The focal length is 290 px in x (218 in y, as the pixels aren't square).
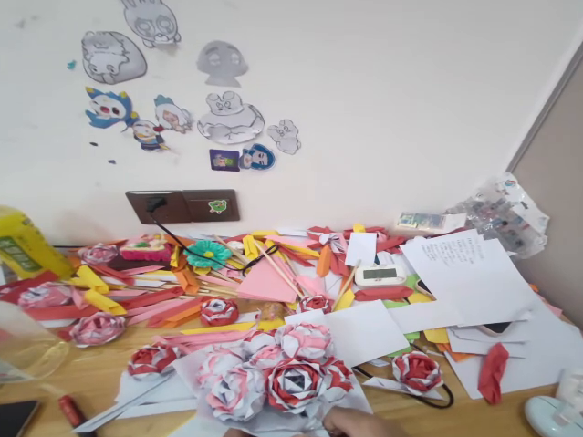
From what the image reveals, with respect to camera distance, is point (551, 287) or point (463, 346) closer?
point (463, 346)

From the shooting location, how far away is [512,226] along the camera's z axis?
1.654ft

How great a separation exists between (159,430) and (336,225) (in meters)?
0.477

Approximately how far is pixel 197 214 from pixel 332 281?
29.1 cm

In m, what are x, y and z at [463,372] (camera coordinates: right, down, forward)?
(0.219, 0.263, 0.328)

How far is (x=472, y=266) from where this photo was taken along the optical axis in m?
0.461

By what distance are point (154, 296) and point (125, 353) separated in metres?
0.105

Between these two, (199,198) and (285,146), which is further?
(199,198)

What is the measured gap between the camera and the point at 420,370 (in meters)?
0.303

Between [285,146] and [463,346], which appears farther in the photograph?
[285,146]

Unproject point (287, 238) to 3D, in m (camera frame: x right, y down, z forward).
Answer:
(-0.006, 0.054, 0.580)

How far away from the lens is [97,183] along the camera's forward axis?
51.2cm

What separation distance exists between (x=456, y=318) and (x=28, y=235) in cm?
63.6

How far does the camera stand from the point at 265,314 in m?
0.418

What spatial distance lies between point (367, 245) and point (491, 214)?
273mm

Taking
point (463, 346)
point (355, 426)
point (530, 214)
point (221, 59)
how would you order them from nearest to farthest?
point (355, 426)
point (463, 346)
point (221, 59)
point (530, 214)

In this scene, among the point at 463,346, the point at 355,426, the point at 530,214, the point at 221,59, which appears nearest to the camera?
the point at 355,426

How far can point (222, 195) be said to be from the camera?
0.533m

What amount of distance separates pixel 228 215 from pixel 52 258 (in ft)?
0.926

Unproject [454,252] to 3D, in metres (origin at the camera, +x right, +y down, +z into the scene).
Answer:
(0.294, 0.081, 0.486)

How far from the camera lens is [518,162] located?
49.3cm

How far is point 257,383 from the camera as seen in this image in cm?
24.3

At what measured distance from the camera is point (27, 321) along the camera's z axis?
38.3cm
